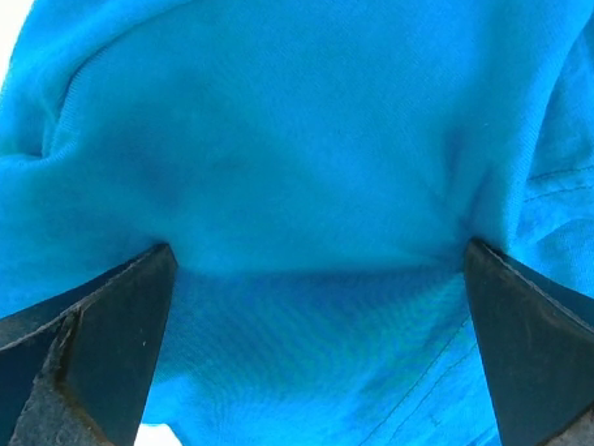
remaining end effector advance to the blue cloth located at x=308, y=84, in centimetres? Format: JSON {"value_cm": 2.1}
